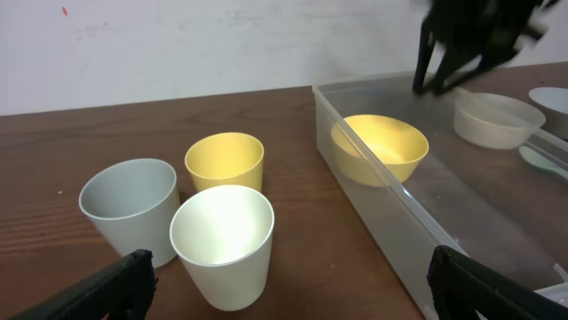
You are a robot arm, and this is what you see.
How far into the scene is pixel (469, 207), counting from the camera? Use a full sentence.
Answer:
The camera sees pixel (469, 207) at a depth of 334 millimetres.
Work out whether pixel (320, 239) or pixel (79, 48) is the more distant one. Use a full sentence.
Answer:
Of pixel (320, 239) and pixel (79, 48), the camera is farther from pixel (79, 48).
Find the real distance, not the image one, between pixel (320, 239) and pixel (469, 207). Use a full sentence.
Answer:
From pixel (320, 239) to pixel (469, 207) it is 183 millimetres.
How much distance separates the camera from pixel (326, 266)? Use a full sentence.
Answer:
Measured from the camera, pixel (326, 266) is 275 millimetres away.
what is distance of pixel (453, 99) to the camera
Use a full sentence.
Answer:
In camera coordinates, pixel (453, 99) has a depth of 350 millimetres.
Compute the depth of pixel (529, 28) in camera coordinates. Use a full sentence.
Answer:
From the viewpoint of this photo, pixel (529, 28) is 263 millimetres away.
